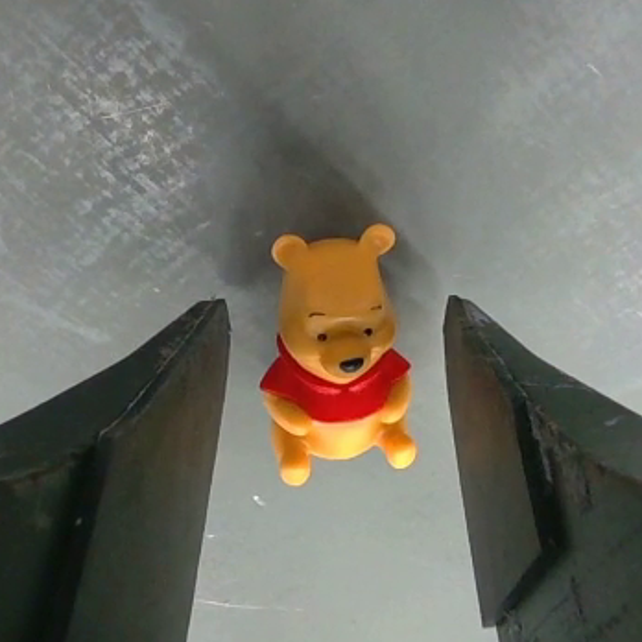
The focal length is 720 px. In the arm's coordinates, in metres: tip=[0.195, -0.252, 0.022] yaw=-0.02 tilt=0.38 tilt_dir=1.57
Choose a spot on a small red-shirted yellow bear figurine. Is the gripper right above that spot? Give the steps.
Small red-shirted yellow bear figurine: at (338, 380)
Going straight down, the gripper lands at: (333, 319)
Gap right in the image ≈ 0.001 m
Gap up in the image ≈ -0.006 m
Image right, in the arm's axes = (cos(yaw), sin(yaw)) = (cos(-0.02), sin(-0.02)) = (1.000, -0.020)
Image up, in the arm's axes = (-sin(yaw), cos(yaw)) = (0.020, 1.000)
Move = gap right × image right + gap up × image up = 0.001 × (1.000, -0.020) + (-0.006) × (0.020, 1.000) = (0.001, -0.006) m
Goal = tip + move = (0.195, -0.252) + (0.001, -0.006) = (0.196, -0.258) m
Length of the move = √(0.001² + (-0.006)²) = 0.006 m
Lined up (within 0.02 m)? 0.006 < 0.02, so yes
